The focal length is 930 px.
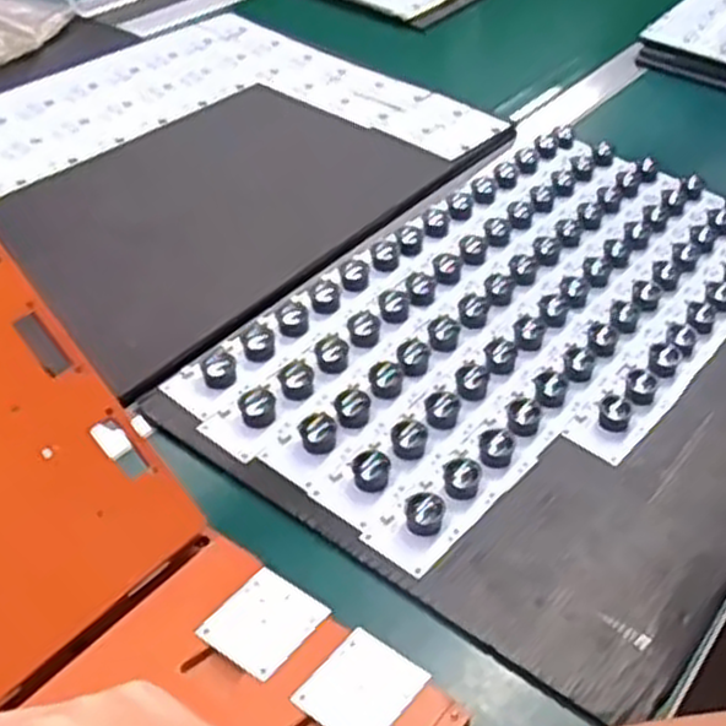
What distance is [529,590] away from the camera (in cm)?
49.6

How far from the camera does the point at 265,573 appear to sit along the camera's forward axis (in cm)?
47.1

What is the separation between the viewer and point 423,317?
0.659 m

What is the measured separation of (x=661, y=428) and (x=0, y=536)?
15.03 inches

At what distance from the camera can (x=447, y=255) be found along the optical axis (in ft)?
2.316

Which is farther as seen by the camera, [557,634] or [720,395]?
[720,395]

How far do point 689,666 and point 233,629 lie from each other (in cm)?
23.2

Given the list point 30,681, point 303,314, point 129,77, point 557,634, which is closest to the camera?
point 30,681

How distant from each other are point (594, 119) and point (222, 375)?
1.970ft

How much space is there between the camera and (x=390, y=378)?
59.9 centimetres

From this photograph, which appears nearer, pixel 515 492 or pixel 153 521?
pixel 153 521

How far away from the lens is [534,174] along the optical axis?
0.800 metres

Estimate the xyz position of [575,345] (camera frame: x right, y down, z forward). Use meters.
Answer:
(0.147, -0.012, 0.630)

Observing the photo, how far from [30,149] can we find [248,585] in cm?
49.8

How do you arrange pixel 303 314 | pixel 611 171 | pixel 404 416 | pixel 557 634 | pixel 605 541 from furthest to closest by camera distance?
pixel 611 171
pixel 303 314
pixel 404 416
pixel 605 541
pixel 557 634

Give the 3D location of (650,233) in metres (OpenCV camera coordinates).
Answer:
(0.233, -0.105, 0.734)

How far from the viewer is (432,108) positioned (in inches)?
34.53

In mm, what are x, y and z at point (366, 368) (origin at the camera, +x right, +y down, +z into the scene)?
(3, 4, 620)

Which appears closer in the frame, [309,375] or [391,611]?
[391,611]

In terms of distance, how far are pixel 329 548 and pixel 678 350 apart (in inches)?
11.10

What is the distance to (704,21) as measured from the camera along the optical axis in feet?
3.379

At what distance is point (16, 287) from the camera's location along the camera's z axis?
1.486 feet

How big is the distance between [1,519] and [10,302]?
0.098 metres
